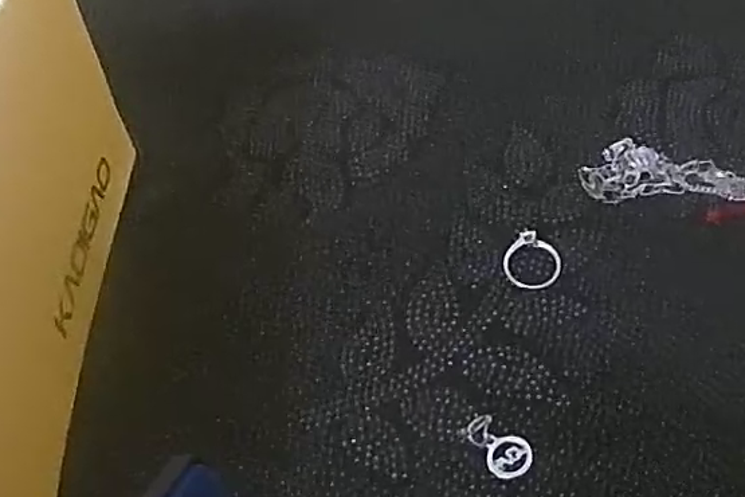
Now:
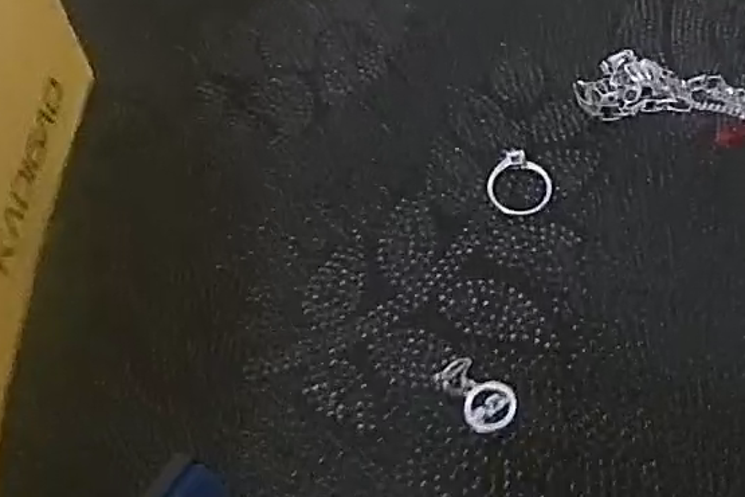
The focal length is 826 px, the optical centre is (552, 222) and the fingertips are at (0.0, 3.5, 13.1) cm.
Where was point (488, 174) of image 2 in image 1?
[504, 252]
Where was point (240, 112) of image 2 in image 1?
[277, 191]
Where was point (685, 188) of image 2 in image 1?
[679, 262]
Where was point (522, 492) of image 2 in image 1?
out of view
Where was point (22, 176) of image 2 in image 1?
[78, 246]
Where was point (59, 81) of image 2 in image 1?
[108, 159]
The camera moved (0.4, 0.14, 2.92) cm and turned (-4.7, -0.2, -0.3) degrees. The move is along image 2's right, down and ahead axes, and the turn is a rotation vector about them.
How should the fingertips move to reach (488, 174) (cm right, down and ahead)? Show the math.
Match in image 1: (504, 252)
Lens distortion: small
Without the rotation = (504, 252) rotated by (4.7, 0.2, 0.3) degrees = (507, 184)
Shift in x = 507 - 488 = 19 px
Pixels from centre = 507 - 552 = -45 px
Depth = (focal length · move right - pixels from centre · move ahead) / shift = (826 · 0.4 - (-45) · 2.92) / 19 = (330.4 - (-131.4)) / 19 = 461.8 / 19 = 24.3 cm
Right of the camera = (x - centre x) · depth / focal length = (488 - 552) · 24.3 / 826 = -1.9 cm
Down from the camera = (y - centre y) · depth / focal length = (174 - 222) · 24.3 / 826 = -1.4 cm
Offset = (right, down, depth) - fingertips = (-1.9, -1.4, 24.3) - (0.0, 3.5, 13.1) = (-1.9, -4.9, 11.2) cm
Between the fingers? no
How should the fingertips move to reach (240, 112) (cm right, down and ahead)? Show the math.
Match in image 1: (277, 191)
Lens distortion: too large to triangulate
Depth ≈ 26.3 cm
Right of the camera ≈ -10.5 cm
Down from the camera ≈ -3.7 cm
Offset = (right, down, depth) - fingertips = (-10.5, -3.7, 26.3) - (0.0, 3.5, 13.1) = (-10.5, -7.2, 13.2) cm
Between the fingers? no
